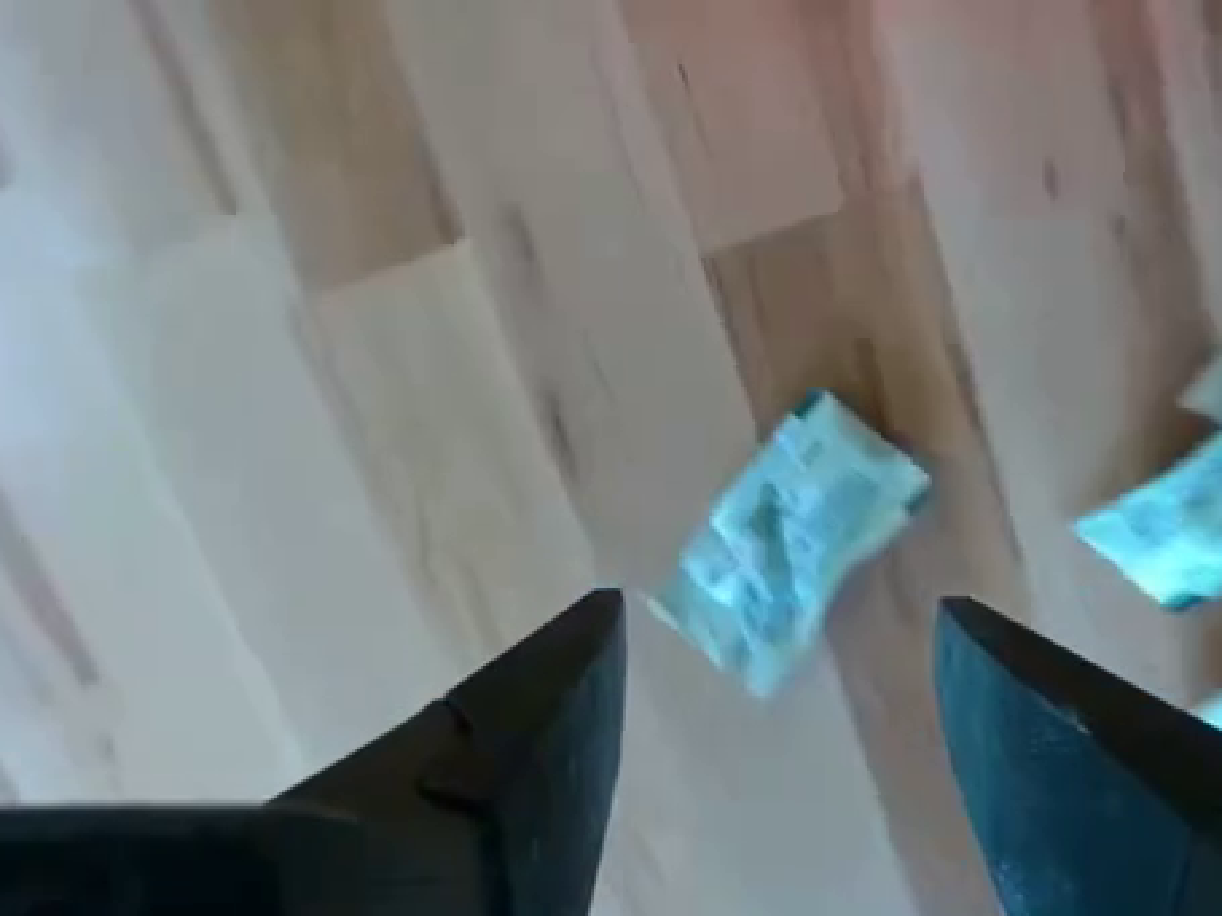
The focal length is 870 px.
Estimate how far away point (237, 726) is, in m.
0.213
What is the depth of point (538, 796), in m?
0.069
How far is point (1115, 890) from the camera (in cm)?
6.8
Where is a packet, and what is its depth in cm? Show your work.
Pixel: (825, 495)
Endpoints: (706, 651), (873, 433)
Span in the image = sqrt((873 - 706)^2 + (651 - 433)^2) = 275 px
Real span ≈ 6.0 cm
Distance from the camera = focal length * real span / span in the image = 870 * 6.0 / 275 = 19.0 cm
